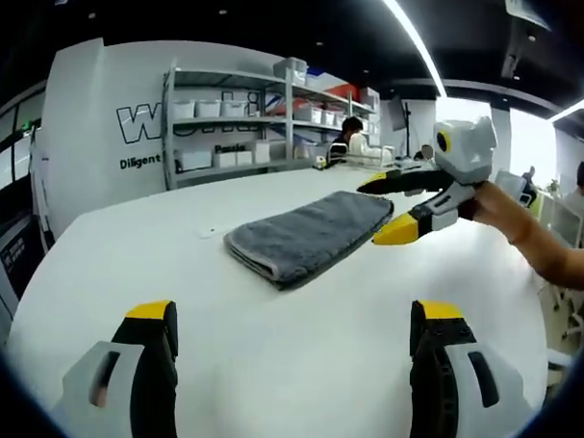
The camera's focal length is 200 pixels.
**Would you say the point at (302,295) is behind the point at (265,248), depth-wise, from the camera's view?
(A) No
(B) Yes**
(A)

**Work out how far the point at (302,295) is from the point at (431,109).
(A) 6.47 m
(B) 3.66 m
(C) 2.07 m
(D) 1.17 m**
(A)

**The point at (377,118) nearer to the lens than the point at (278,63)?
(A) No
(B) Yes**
(A)

